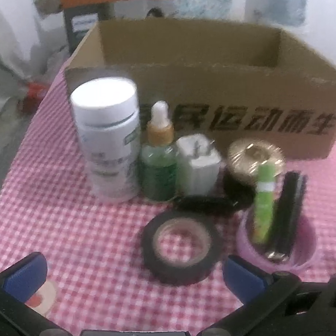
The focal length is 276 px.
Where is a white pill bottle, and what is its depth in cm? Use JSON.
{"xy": [108, 140], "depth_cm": 20.7}
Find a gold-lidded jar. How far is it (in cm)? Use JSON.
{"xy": [255, 155], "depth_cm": 23.2}
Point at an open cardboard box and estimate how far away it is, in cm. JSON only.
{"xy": [207, 71], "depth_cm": 21.8}
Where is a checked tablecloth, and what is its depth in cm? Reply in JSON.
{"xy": [75, 228], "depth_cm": 24.6}
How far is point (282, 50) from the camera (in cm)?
35.7
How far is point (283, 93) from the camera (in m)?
0.23
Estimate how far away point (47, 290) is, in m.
0.20
